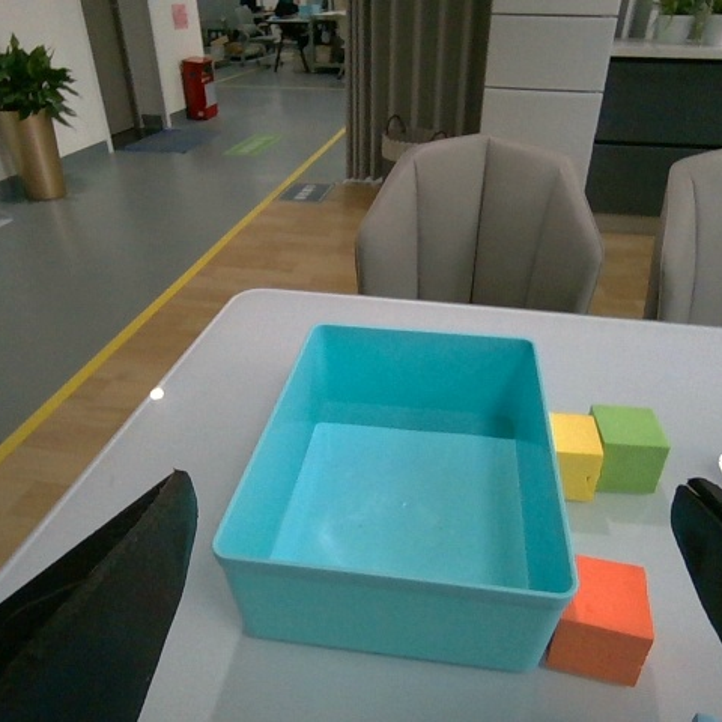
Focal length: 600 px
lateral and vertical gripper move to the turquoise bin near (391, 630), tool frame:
Right: 0.003m and down: 0.292m.
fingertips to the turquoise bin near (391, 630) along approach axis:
0.189m.
